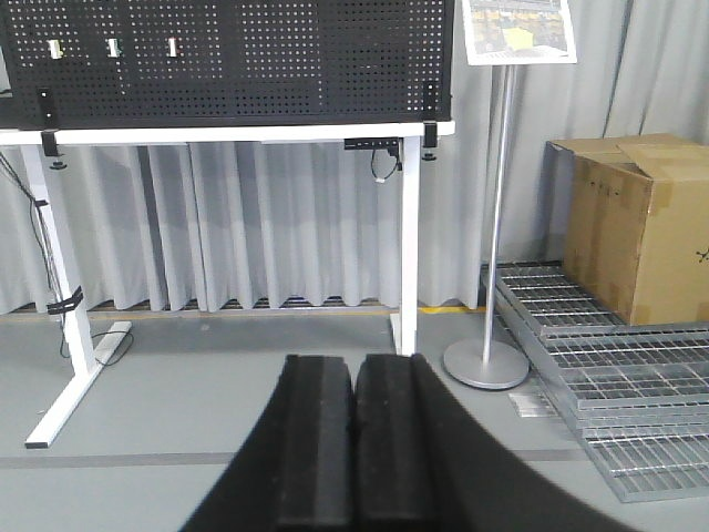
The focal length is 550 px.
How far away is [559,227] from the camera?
7.328ft

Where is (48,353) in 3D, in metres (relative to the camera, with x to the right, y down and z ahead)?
(-1.063, 0.363, 1.935)

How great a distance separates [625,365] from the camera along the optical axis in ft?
5.124

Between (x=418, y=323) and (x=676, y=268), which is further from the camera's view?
(x=418, y=323)

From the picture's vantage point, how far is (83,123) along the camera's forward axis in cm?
125.4

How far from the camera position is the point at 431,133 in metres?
1.253

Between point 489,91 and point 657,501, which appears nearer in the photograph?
point 657,501

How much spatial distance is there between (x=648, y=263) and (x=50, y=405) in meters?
1.812

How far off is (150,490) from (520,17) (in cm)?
149.2

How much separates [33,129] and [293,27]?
0.632 m

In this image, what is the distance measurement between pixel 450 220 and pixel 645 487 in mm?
1071

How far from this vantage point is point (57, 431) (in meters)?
1.532

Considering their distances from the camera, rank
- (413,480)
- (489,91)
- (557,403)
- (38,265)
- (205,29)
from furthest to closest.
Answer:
(38,265) > (489,91) > (557,403) > (205,29) > (413,480)

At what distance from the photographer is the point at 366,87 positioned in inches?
49.37

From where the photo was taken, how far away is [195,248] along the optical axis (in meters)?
2.063

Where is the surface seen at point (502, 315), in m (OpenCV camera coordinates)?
(0.554, 0.245, 2.036)

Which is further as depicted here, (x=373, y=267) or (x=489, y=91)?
(x=373, y=267)

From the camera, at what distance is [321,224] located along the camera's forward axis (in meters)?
2.083

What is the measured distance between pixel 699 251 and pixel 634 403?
0.520 m

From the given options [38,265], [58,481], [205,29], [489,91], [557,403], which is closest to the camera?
[205,29]

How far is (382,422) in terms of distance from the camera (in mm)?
94

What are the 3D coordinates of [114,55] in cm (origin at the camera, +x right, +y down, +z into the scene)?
(-51.6, -42.0, 119.9)

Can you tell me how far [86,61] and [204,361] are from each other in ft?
3.374
